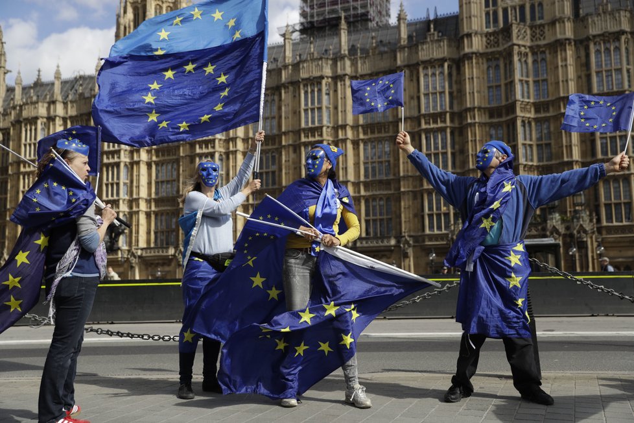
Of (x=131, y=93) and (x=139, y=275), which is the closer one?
(x=131, y=93)

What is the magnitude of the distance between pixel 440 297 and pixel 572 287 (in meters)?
3.30

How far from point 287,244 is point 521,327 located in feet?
6.70

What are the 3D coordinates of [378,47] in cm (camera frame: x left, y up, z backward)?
(-378, 1014, -3600)

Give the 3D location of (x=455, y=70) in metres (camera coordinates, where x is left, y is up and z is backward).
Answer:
(-7.81, 7.95, -32.91)

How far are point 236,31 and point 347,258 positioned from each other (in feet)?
9.41

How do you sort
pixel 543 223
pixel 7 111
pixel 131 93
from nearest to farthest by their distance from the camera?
pixel 131 93
pixel 543 223
pixel 7 111

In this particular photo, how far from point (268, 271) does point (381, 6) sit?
4529 cm

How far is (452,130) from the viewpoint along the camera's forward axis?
3266cm

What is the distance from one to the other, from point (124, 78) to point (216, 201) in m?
1.58

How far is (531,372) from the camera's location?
4.54 meters

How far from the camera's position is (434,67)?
33094 mm

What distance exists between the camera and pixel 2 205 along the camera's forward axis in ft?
151

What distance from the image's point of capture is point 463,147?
106ft

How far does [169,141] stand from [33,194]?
186cm

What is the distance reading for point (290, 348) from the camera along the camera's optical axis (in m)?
4.79

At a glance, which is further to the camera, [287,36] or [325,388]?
[287,36]

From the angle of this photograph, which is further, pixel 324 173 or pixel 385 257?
pixel 385 257

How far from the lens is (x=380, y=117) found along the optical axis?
34781 mm

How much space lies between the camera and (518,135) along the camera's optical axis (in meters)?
30.3

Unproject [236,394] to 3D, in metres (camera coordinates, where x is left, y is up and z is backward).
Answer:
(0.70, -1.59, -5.07)

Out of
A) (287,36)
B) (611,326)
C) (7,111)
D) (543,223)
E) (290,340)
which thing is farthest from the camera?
(7,111)

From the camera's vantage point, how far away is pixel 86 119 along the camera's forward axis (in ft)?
139
